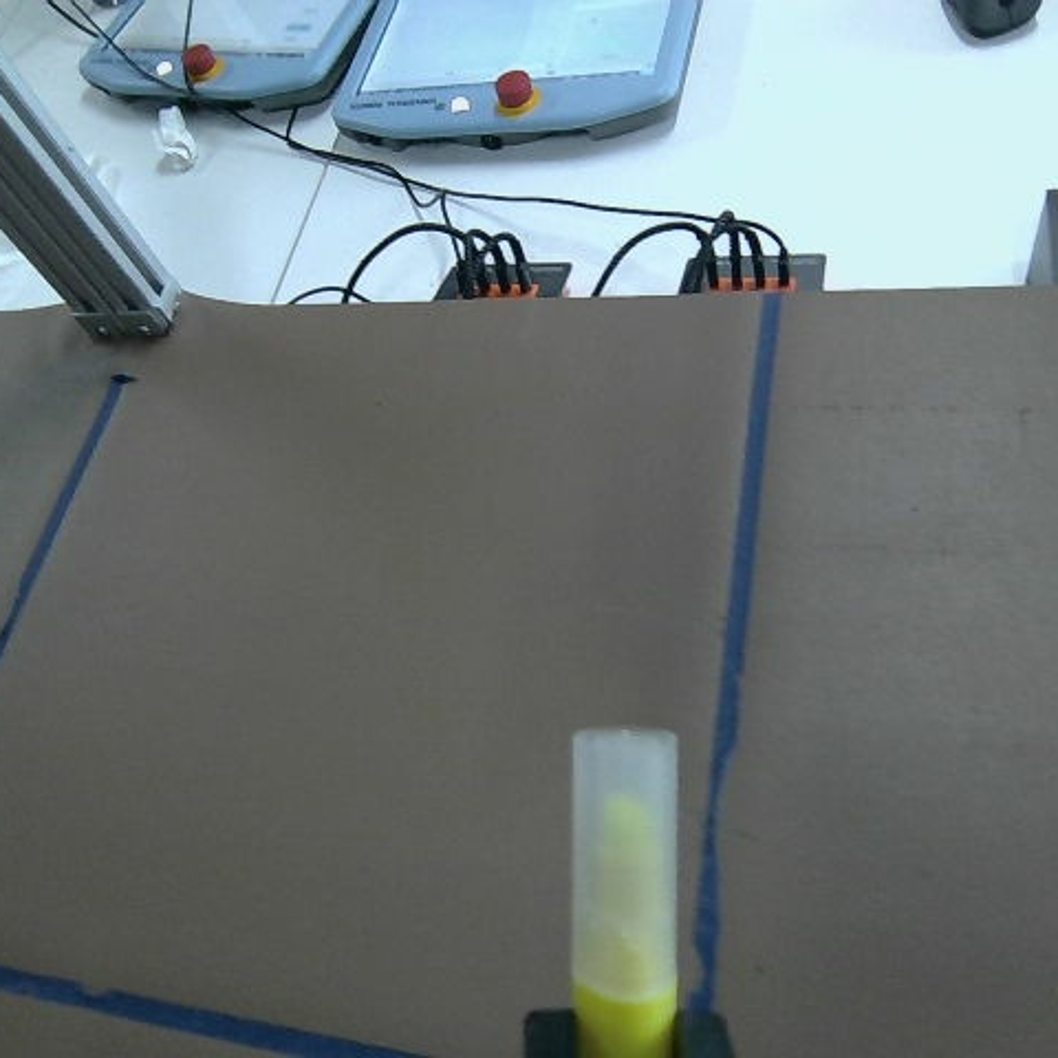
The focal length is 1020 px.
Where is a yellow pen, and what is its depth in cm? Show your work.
Location: (624, 765)
Opposite edges: (574, 893), (675, 893)
Size in the image = 675 - 574 = 101 px
Real size: about 1.4 cm
Depth = focal length * real size / size in the image = 1020 * 1.4 / 101 = 14.1 cm
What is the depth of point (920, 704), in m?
0.432
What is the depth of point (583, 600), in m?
0.494
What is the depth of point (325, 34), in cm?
92.9
